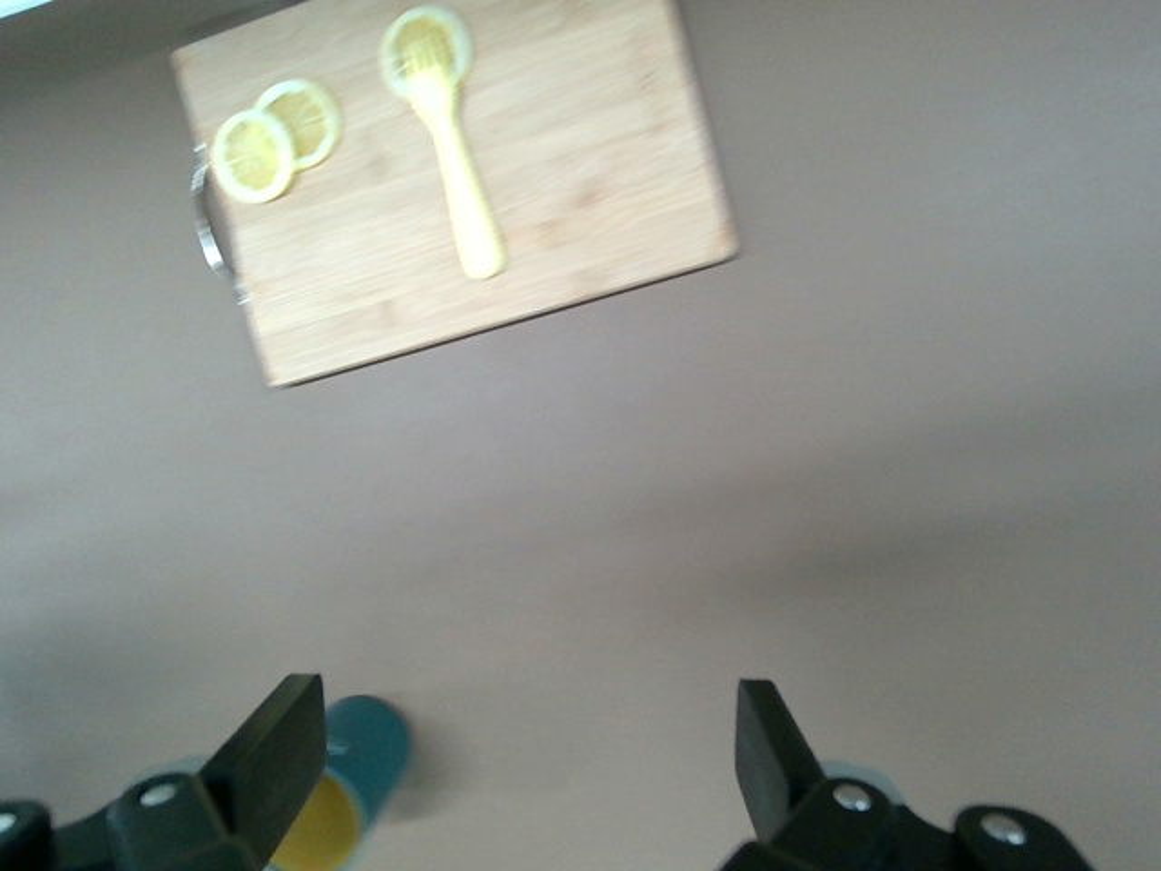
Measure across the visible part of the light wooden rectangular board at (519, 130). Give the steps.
Actual size ≈ 33.5 cm
Endpoints: (225, 214), (693, 81)
Size in pixels = √((693 - 225)² + (214 - 81)²) = 487 px
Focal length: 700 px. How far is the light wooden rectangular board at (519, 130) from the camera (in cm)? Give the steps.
Depth = focal length · actual size / size in pixels = 700 · 33.5 / 487 = 48.2 cm
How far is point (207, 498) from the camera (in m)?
0.525
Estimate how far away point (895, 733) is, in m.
0.490
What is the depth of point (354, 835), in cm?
42.8
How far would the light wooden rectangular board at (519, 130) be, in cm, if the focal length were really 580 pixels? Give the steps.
Depth = focal length · actual size / size in pixels = 580 · 33.5 / 487 = 39.9 cm
